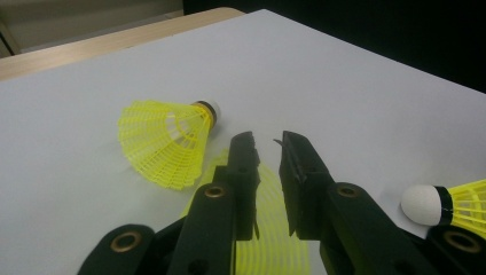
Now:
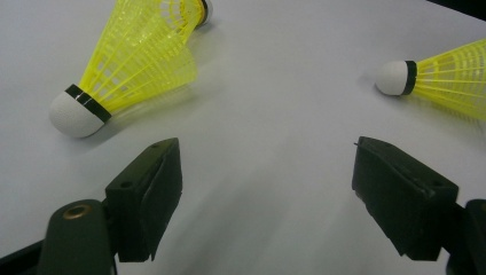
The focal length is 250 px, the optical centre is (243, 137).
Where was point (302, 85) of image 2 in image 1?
hidden
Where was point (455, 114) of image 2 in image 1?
out of view
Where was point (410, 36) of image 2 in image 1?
[433, 128]
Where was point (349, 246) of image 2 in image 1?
out of view
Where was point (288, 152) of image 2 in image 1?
out of view
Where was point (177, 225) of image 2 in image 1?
out of view
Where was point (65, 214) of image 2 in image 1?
on the gripper
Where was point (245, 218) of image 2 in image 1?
out of view
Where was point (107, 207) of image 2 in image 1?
on the gripper
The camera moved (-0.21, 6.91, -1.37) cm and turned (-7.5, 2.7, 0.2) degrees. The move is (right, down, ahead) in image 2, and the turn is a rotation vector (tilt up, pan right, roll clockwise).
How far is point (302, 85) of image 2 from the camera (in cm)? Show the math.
In image 1: hidden, so can't triangulate
Depth by eye ≈ 20.0 cm
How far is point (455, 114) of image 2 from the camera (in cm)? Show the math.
In image 1: out of view, so can't triangulate
Depth by eye ≈ 19.9 cm
